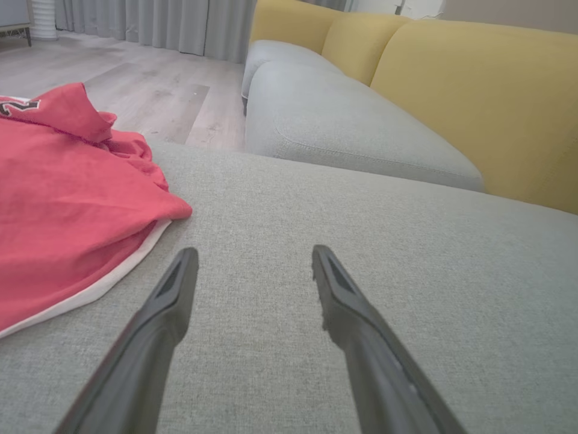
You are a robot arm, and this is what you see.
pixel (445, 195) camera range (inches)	18
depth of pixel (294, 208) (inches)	13
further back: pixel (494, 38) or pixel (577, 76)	pixel (494, 38)
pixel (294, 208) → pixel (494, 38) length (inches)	39
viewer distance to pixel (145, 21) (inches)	122
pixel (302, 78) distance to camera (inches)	46
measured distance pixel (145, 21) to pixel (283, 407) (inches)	159
